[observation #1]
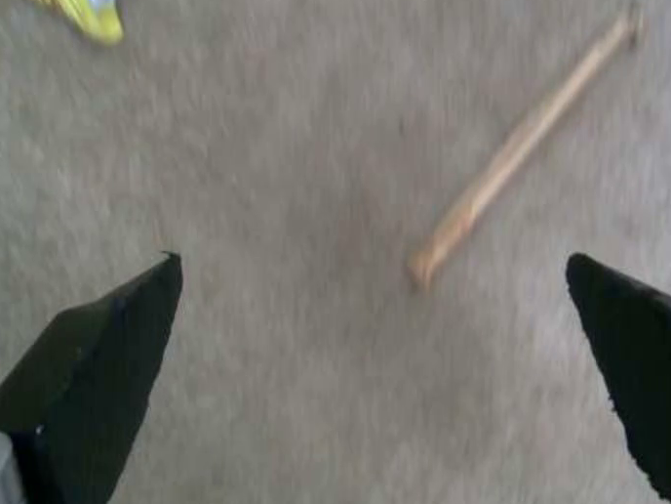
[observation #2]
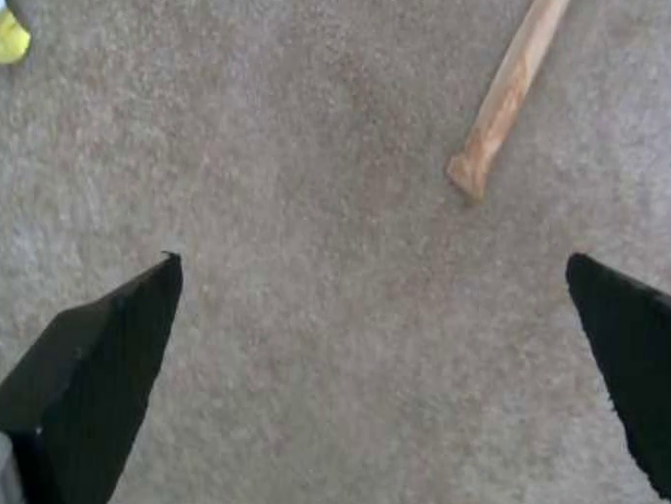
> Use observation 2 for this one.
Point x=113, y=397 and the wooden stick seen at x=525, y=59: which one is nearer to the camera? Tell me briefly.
That would be point x=113, y=397.
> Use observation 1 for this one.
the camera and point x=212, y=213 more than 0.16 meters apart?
Yes
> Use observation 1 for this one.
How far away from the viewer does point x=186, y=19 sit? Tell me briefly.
0.353 meters from the camera.
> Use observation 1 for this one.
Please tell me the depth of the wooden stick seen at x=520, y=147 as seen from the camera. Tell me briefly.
I'd say 0.374 meters.
